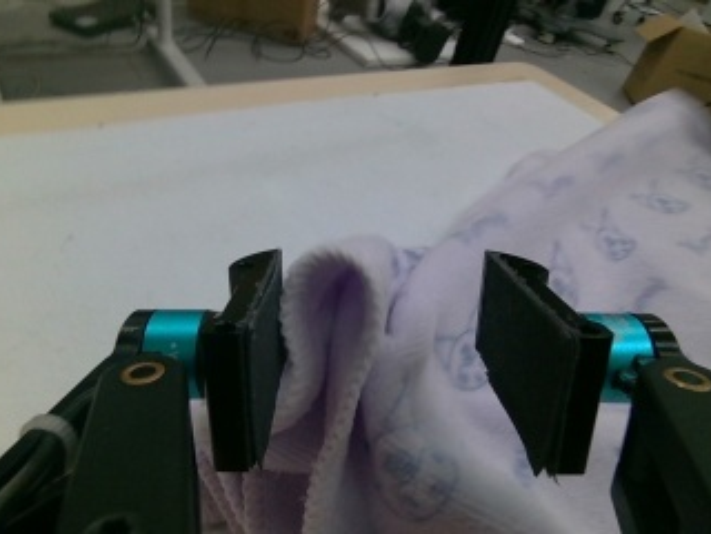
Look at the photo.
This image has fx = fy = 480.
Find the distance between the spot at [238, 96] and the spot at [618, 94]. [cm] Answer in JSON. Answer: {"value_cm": 268}
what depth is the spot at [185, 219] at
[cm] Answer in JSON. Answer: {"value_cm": 23}
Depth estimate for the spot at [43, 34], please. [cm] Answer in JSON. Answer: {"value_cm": 169}
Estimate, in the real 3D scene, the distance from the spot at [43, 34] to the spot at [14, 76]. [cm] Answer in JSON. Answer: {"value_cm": 35}
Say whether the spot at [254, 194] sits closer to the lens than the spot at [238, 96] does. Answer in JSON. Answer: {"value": true}
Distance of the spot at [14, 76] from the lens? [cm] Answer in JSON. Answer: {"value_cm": 146}
